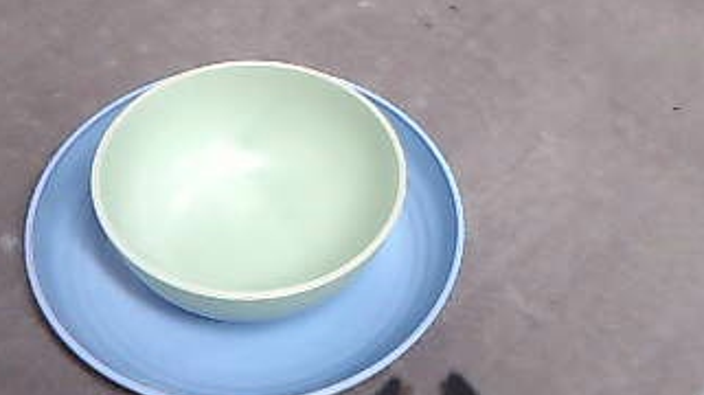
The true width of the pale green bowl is 13.7 centimeters.
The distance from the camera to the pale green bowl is 50.4 centimeters.
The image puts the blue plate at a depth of 43.9 centimeters.
